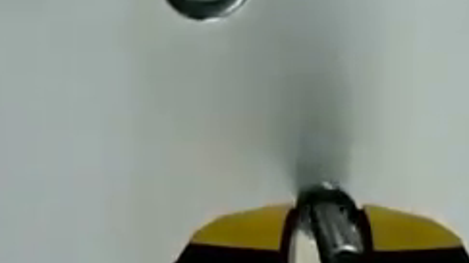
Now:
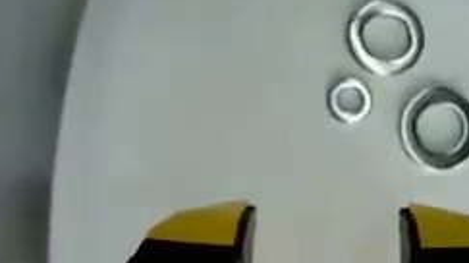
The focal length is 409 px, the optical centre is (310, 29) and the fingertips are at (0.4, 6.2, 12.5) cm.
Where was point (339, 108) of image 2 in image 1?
out of view
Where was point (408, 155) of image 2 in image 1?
[169, 6]
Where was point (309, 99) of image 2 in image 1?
out of view
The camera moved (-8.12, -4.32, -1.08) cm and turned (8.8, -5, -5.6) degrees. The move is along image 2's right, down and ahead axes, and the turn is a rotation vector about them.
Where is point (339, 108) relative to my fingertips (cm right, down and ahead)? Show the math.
Same point in image 1: out of view, so can't triangulate
Depth ≈ 17.1 cm
Right of the camera = (x - centre x) * depth / focal length = (339 - 310) * 17.1 / 409 = 1.2 cm
Down from the camera = (y - centre y) * depth / focal length = (108 - 29) * 17.1 / 409 = 3.3 cm
Offset = (right, down, depth) - fingertips = (1.2, 3.3, 17.1) - (0.4, 6.2, 12.5) = (0.8, -2.9, 4.6) cm
Would the fingertips close on that exact spot? no
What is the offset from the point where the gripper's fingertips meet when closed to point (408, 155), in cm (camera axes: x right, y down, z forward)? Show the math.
Same point in image 1: (169, 6)
Lens distortion: small
Without the rotation = (169, 6) rotated by (-8.8, 5, 5.6) degrees = (208, 57)
Parallax in x = 208 - 408 = -200 px
Pixels from centre = 208 - 310 = -102 px
Depth = (focal length * move right - pixels from centre * move ahead) / parallax = (409 * (-8.12) - (-102) * (-1.08)) / (-200) = (-3321.08 - 110.16) / (-200) = -3431.24 / (-200) = 17.2 cm
Right of the camera ≈ 4.3 cm
Down from the camera ≈ 5.6 cm
Offset = (right, down, depth) - fingertips = (4.3, 5.6, 17.2) - (0.4, 6.2, 12.5) = (3.9, -0.6, 4.7) cm
Would the fingertips close on that exact spot? no
